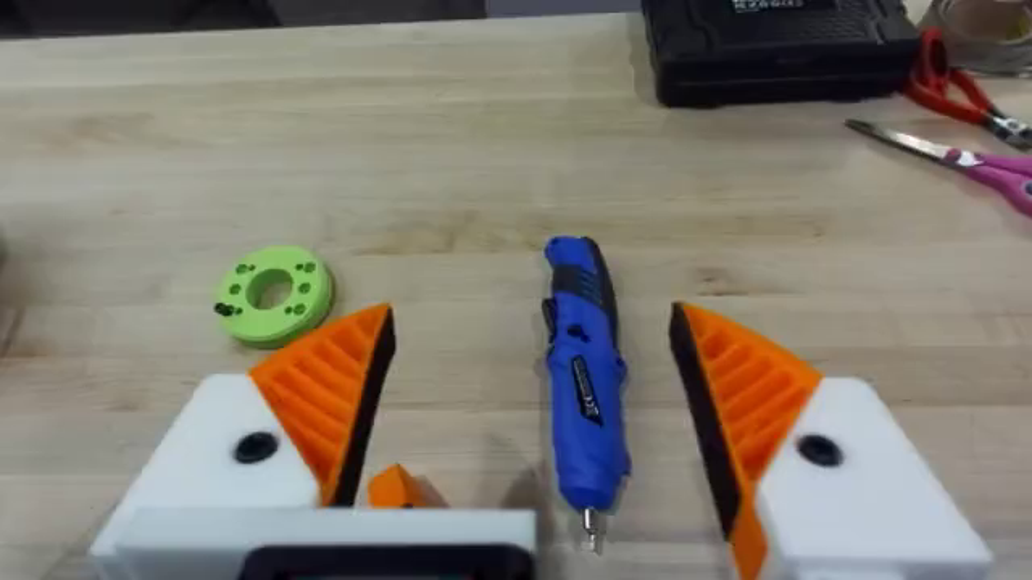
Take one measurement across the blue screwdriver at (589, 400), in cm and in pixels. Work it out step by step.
Actual size ≈ 22.2 cm
Opposite edges: (576, 237), (601, 549)
Size in pixels = √((601 - 576)² + (549 - 237)²) = 313 px
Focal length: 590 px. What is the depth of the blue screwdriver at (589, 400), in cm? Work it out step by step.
Depth = focal length · actual size / size in pixels = 590 · 22.2 / 313 = 41.8 cm
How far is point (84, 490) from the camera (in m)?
0.420
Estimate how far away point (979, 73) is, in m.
0.559
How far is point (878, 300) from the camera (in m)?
0.455
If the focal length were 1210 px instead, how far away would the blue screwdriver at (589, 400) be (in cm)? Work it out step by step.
Depth = focal length · actual size / size in pixels = 1210 · 22.2 / 313 = 85.8 cm
